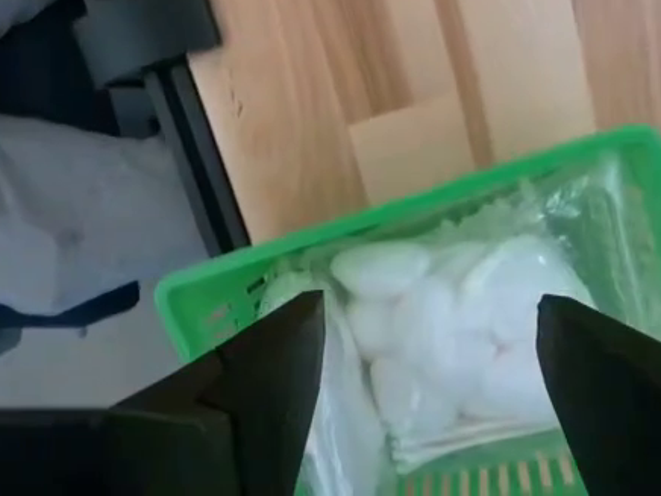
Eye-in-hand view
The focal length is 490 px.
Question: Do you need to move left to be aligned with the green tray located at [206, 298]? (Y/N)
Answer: Y

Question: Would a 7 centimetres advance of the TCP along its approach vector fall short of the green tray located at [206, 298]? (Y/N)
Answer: N

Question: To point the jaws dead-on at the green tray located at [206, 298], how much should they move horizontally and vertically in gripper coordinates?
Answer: 6.8 centimetres to the left and 2.3 centimetres down

